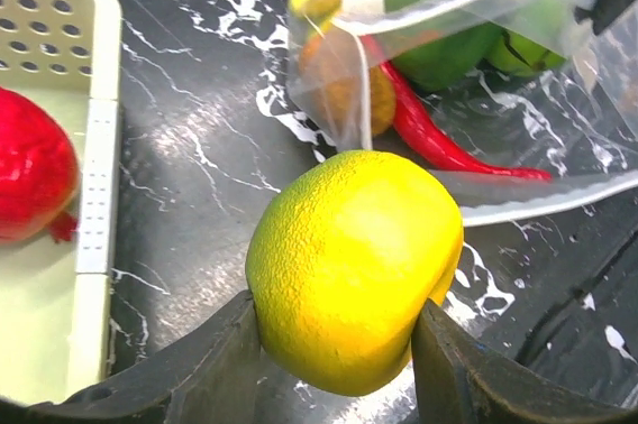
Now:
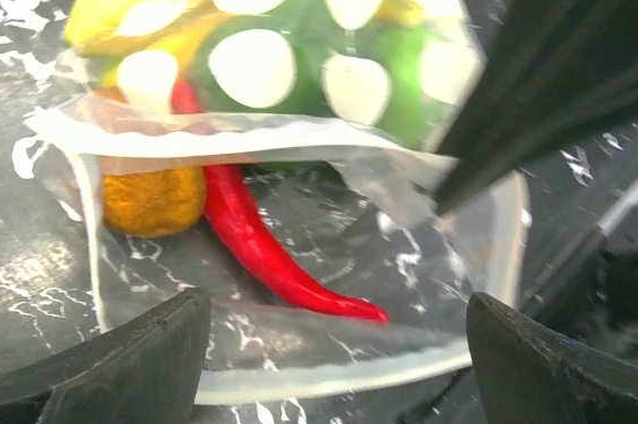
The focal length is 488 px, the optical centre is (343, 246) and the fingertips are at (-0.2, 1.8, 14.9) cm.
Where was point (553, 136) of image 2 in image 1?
out of view
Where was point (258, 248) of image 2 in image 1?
[435, 142]
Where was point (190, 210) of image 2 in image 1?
[389, 110]
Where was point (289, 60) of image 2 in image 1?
out of view
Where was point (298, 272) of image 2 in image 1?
[471, 155]
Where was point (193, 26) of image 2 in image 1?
out of view
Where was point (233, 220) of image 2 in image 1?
[415, 122]
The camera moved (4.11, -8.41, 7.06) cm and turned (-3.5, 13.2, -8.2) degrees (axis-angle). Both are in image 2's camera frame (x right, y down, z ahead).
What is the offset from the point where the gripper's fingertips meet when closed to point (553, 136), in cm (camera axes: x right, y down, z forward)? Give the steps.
Same point in image 1: out of view, so can't triangulate
Estimated depth ≈ 13.4 cm
Right of the camera = (x - centre x) × depth / focal length = (553 - 343) × 13.4 / 488 = 5.8 cm
Down from the camera = (y - centre y) × depth / focal length = (136 - 246) × 13.4 / 488 = -3.0 cm
From the fingertips = (right, down, depth) - fingertips = (5.8, -3.0, 13.4) - (-0.2, 1.8, 14.9) = (6.0, -4.8, -1.5) cm
Between the fingers? no
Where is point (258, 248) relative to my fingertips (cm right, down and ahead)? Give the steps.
Same point in image 1: (435, 142)
Lens distortion: small
Corrected for the turn = (435, 142) rotated by (3.5, -13.2, 8.2) degrees = (338, 119)
Parallax in y = 119 - 248 = -129 px
Pixels from centre = 119 - 246 = -127 px
Depth = (focal length × move down - pixels from centre × move ahead) / parallax = (488 × (-8.41) - (-127) × 7.06) / (-129) = (-4104.08 - (-896.62)) / (-129) = -3207.46 / (-129) = 24.9 cm
Right of the camera = (x - centre x) × depth / focal length = (258 - 343) × 24.9 / 488 = -4.3 cm
Down from the camera = (y - centre y) × depth / focal length = (248 - 246) × 24.9 / 488 = 0.1 cm
From the fingertips = (right, down, depth) - fingertips = (-4.3, 0.1, 24.9) - (-0.2, 1.8, 14.9) = (-4.1, -1.7, 10.0) cm
Between the fingers? no
